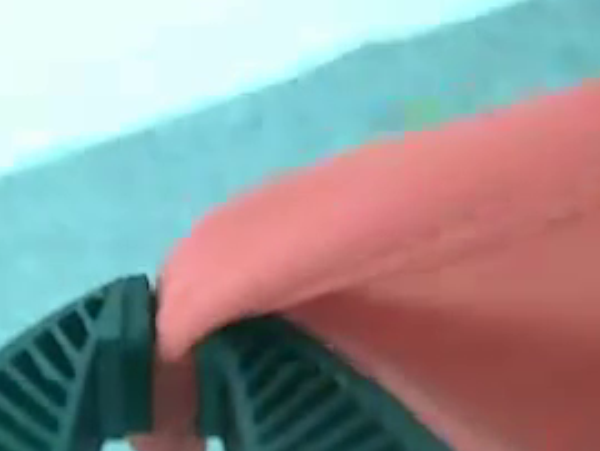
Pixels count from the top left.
The depth of pixel (396, 316) is one hundred forty-one millimetres.
The camera is separated from pixel (56, 292) by five hundred fourteen millimetres.
The image puts pixel (5, 167) at a depth of five hundred seventy millimetres.
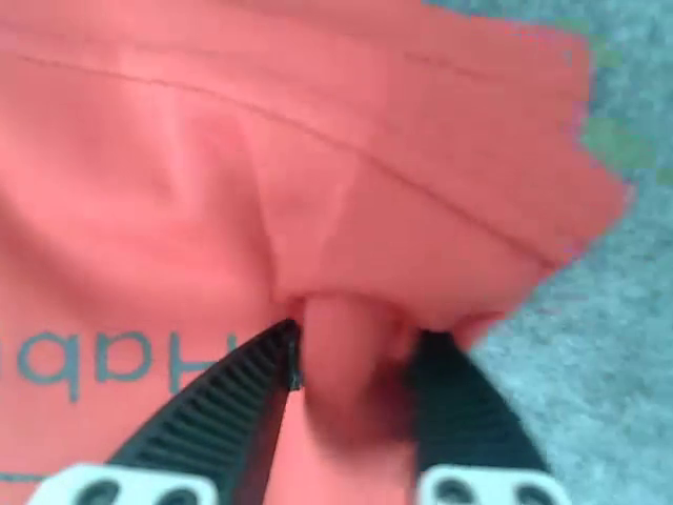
The depth of pixel (182, 482) is seventy-two millimetres.
The camera is separated from pixel (192, 489) by seventy-one millimetres.
The image puts pixel (167, 475) at a depth of seventy-eight millimetres.
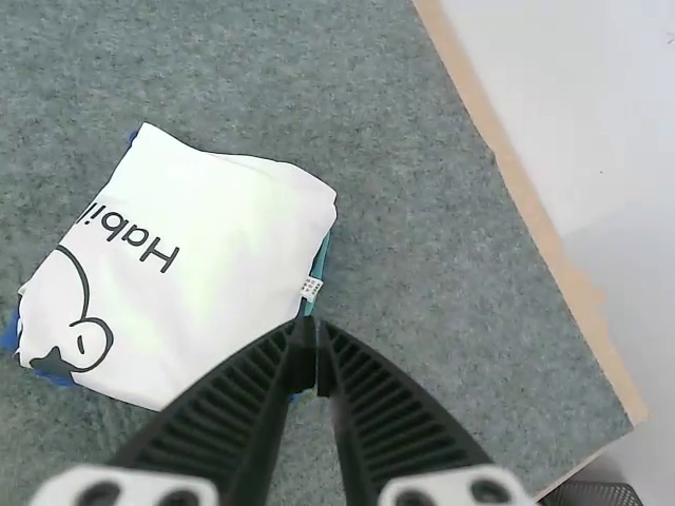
The depth of the white printed shirt seen at (191, 274) is two hundred eighty millimetres.
The camera is separated from pixel (267, 185) by three hundred two millimetres.
The image puts pixel (619, 97) at a depth of four hundred eighteen millimetres.
